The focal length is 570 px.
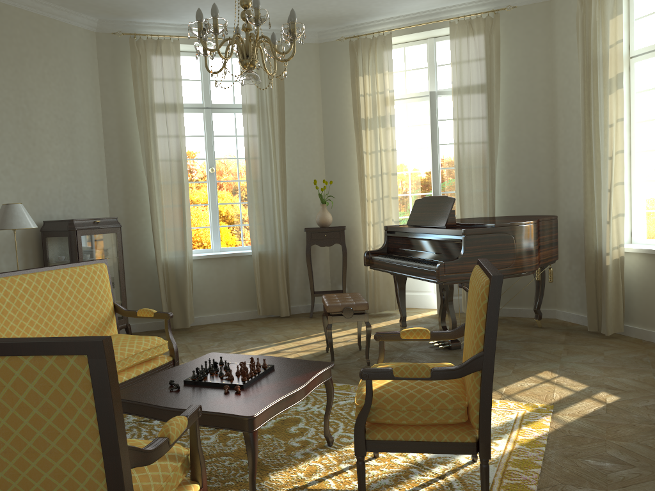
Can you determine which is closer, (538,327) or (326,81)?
(538,327)

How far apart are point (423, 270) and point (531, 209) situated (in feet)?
7.53

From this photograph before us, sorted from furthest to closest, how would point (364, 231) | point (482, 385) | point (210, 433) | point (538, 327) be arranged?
point (364, 231), point (538, 327), point (210, 433), point (482, 385)

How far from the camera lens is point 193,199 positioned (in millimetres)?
7227

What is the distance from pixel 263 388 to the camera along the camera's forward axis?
9.44 ft

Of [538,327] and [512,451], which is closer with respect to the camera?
[512,451]

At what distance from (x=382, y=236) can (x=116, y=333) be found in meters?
3.72

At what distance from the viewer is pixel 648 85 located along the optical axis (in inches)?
214

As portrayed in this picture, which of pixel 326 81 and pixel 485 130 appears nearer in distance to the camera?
pixel 485 130

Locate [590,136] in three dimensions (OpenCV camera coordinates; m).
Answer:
(2.57, -1.06, 5.53)

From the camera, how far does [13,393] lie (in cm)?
155

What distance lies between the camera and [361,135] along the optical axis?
706 centimetres

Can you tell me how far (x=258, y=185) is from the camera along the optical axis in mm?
7026

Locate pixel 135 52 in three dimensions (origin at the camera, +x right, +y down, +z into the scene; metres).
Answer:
(-2.17, -2.19, 6.43)

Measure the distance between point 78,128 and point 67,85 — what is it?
1.50 feet

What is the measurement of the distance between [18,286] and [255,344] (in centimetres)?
274

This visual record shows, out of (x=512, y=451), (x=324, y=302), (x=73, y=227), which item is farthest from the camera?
(x=73, y=227)

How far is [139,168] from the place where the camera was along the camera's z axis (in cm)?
669

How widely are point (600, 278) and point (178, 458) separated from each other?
4818mm

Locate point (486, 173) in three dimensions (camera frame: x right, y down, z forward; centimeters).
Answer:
(180, -81, 641)

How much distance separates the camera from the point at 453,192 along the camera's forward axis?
22.6 feet

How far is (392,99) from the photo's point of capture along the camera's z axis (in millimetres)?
6805

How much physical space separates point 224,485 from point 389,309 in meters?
4.48
